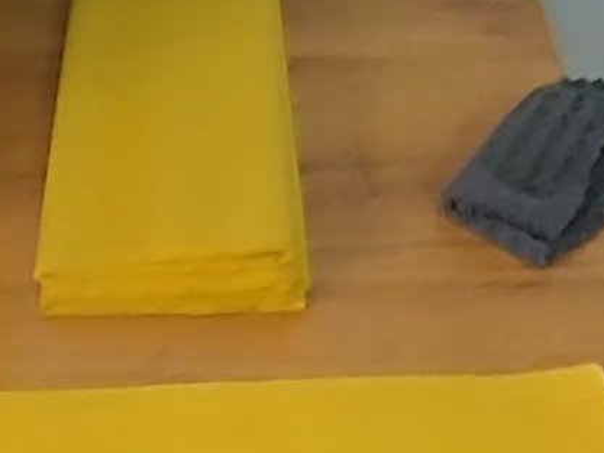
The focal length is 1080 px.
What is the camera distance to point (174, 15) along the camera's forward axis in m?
0.58

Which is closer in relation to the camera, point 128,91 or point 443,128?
point 128,91

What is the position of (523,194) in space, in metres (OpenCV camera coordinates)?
(0.106, -0.015, 0.535)

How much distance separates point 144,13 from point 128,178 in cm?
11.9

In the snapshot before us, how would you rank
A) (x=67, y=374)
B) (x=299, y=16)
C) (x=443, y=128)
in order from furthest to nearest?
(x=299, y=16) → (x=443, y=128) → (x=67, y=374)

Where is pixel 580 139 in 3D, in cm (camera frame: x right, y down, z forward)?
(13.7, -4.3, 55.8)

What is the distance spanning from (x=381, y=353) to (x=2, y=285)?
0.19m

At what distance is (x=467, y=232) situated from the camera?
1.818 feet

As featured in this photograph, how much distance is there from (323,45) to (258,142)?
0.16m

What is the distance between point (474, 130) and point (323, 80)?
0.305ft

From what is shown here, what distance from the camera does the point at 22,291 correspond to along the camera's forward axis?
0.52 metres

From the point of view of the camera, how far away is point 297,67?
25.35 inches

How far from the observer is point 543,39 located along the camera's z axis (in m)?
0.66

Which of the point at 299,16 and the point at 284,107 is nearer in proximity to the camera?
the point at 284,107

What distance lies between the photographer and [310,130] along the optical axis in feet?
2.00

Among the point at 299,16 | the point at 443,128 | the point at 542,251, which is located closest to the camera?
the point at 542,251

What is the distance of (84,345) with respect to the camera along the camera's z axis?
0.49 metres

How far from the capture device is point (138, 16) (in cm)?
58.4

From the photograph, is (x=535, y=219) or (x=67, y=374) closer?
(x=67, y=374)

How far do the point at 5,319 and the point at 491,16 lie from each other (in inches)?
14.03

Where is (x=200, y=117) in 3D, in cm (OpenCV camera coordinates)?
(-5.0, -5.4, 52.9)

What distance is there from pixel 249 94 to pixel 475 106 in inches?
5.72

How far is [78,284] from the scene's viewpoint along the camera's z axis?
0.49m
